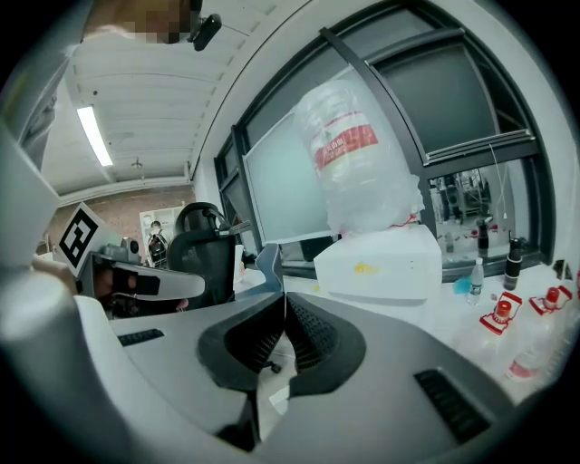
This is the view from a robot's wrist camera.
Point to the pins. I'd need a view that shows the pins, and this one doesn't.
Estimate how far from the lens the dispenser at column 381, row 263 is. Around 24.5 cm
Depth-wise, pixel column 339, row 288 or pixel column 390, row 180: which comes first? Pixel column 390, row 180
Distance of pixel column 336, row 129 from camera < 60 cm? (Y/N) Y
